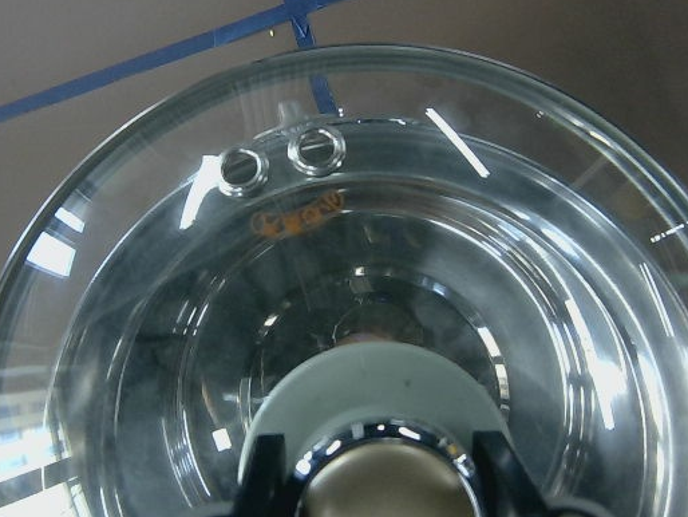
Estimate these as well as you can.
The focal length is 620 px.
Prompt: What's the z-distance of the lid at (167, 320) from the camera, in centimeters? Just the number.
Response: 25

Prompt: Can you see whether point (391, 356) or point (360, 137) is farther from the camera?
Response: point (360, 137)

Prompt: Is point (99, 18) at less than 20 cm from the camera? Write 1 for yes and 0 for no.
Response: 0

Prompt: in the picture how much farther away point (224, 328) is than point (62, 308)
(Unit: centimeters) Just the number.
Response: 6

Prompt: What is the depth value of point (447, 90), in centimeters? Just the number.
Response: 20

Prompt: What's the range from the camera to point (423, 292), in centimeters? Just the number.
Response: 27

